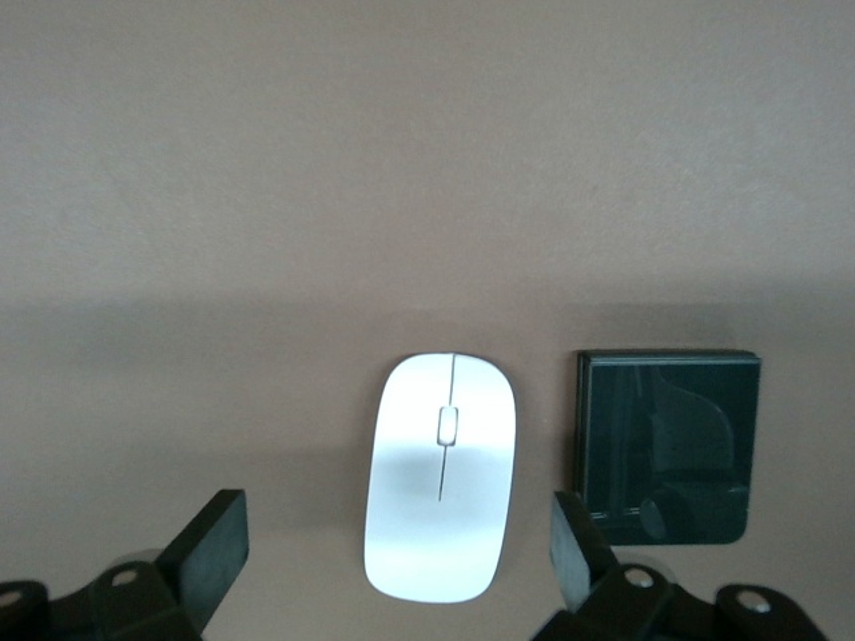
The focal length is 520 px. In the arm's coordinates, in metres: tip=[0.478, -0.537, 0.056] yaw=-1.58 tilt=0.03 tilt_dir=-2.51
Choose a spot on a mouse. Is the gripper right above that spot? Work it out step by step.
Mouse: at (446, 414)
Where the gripper would land: (403, 474)
Offset right in the image ≈ 0.017 m
Offset up in the image ≈ 0.023 m
Image right, in the arm's axes = (cos(yaw), sin(yaw)) = (cos(-1.58), sin(-1.58)) = (-0.009, -1.000)
Image up, in the arm's axes = (-sin(yaw), cos(yaw)) = (1.000, -0.009)
Move = offset right × image right + offset up × image up = 0.017 × (-0.009, -1.000) + 0.023 × (1.000, -0.009) = (0.023, -0.017) m
Target = tip + move = (0.478, -0.537) + (0.023, -0.017) = (0.501, -0.554) m
Length of the move = √(0.023² + (-0.017)²) = 0.029 m
Lined up (within 0.02 m)? 0.029 ≥ 0.02, so no
